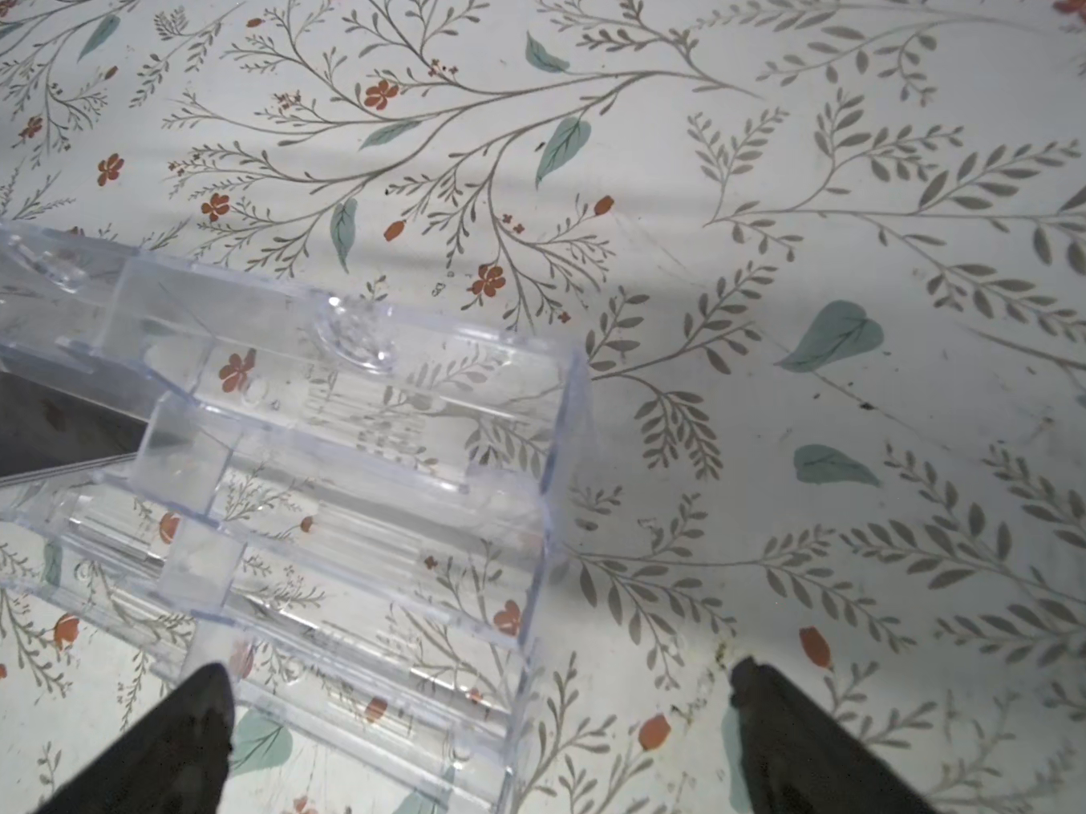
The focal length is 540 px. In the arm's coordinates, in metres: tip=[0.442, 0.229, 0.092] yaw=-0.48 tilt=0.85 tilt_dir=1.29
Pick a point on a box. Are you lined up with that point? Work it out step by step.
Box: at (497, 751)
Spot straight below the gripper: (548, 662)
Error right in the image ≈ -0.016 m
Error up in the image ≈ -0.023 m
Image right, in the arm's axes = (cos(yaw), sin(yaw)) = (cos(-0.48), sin(-0.48)) = (0.887, -0.462)
Image up, in the arm's axes = (-sin(yaw), cos(yaw)) = (0.462, 0.887)
Move = error right × image right + error up × image up = -0.016 × (0.887, -0.462) + (-0.023) × (0.462, 0.887) = (-0.025, -0.013) m
Target = tip + move = (0.442, 0.229) + (-0.025, -0.013) = (0.417, 0.216) m
Distance to move = √((-0.025)² + (-0.013)²) = 0.028 m
Lined up (within 0.02 m)? 0.028 ≥ 0.02, so no
